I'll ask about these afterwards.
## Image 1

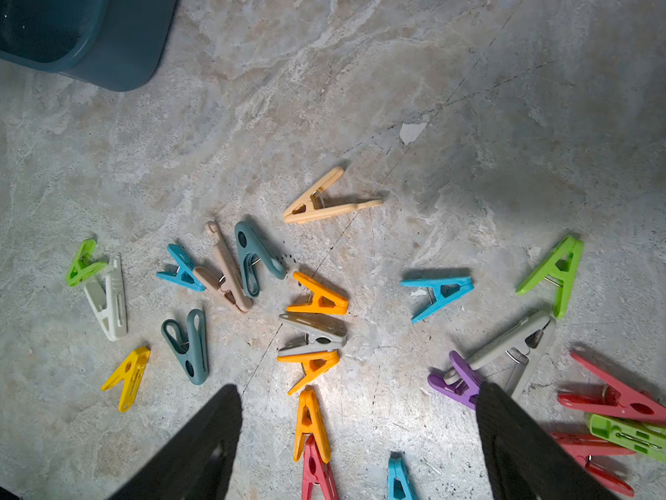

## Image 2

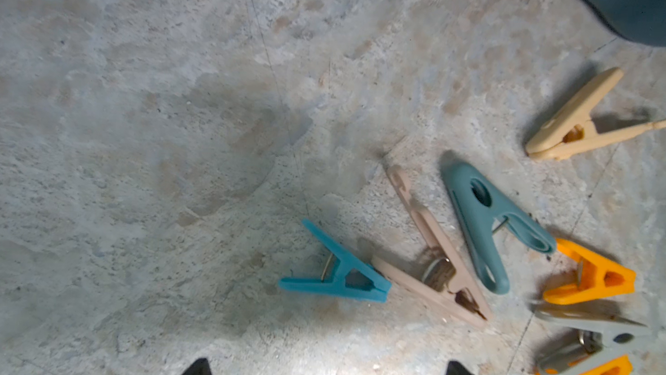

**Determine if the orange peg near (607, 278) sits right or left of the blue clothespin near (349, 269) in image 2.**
right

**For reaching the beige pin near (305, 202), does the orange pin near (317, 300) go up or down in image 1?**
up

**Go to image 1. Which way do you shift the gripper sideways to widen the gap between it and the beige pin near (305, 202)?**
right

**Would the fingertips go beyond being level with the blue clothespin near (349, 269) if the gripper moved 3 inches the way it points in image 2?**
yes

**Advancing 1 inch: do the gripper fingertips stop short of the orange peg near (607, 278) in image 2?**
yes

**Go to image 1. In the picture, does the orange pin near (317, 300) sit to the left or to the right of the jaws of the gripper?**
left

